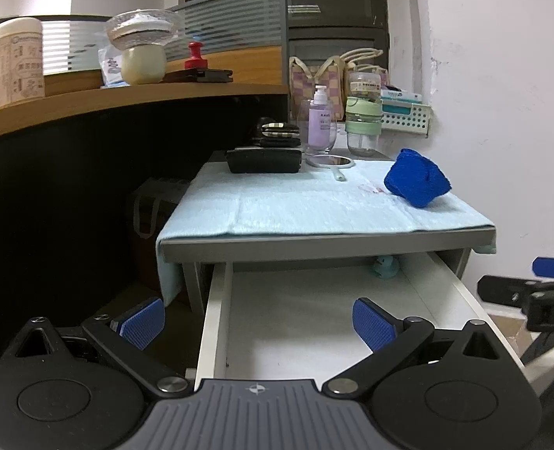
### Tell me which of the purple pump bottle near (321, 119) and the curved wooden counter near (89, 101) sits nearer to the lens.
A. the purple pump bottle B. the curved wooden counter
B. the curved wooden counter

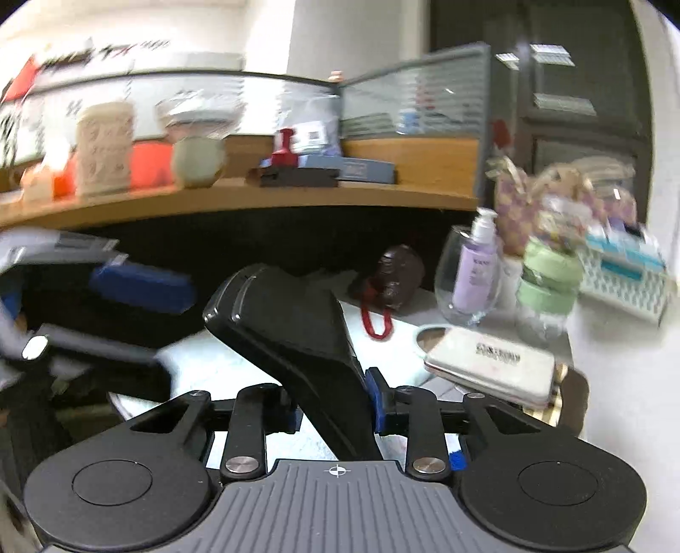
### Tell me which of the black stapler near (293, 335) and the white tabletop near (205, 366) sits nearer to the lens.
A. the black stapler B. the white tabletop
A. the black stapler

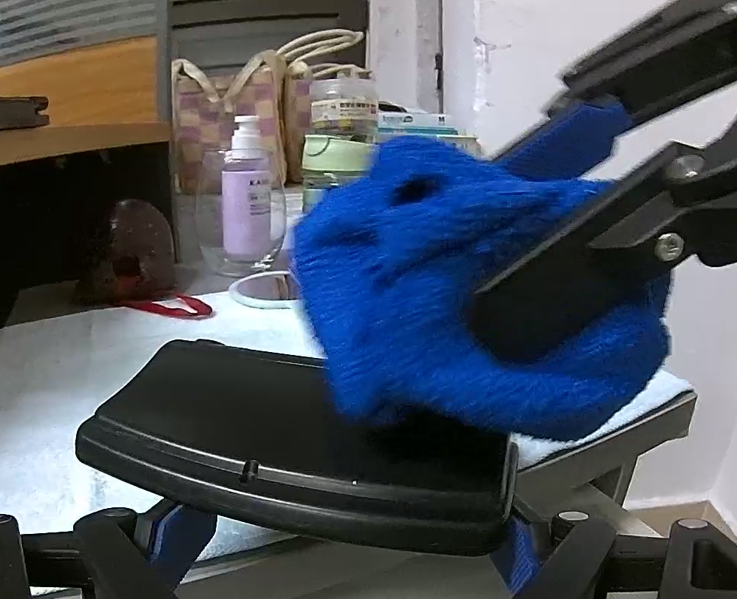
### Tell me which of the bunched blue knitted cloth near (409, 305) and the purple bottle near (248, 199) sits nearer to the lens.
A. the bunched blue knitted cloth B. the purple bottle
A. the bunched blue knitted cloth

